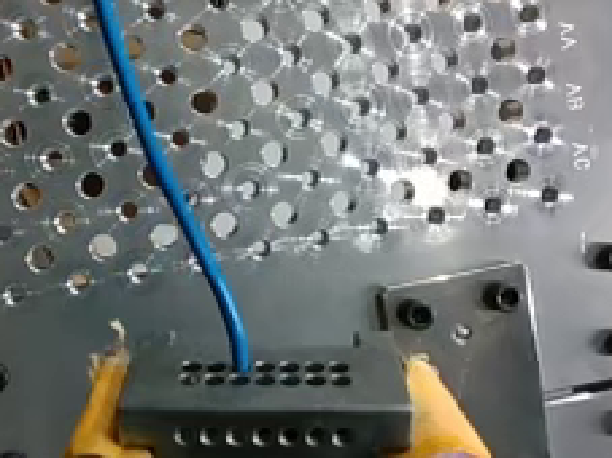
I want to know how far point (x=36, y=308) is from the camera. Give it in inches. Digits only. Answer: 10.0
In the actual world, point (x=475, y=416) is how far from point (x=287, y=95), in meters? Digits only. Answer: 0.126
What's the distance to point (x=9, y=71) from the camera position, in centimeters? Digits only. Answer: 25.1
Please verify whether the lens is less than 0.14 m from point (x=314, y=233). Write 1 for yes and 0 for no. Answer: 0
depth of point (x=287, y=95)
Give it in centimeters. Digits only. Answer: 26.4
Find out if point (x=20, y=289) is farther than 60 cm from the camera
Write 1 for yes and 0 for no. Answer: 0
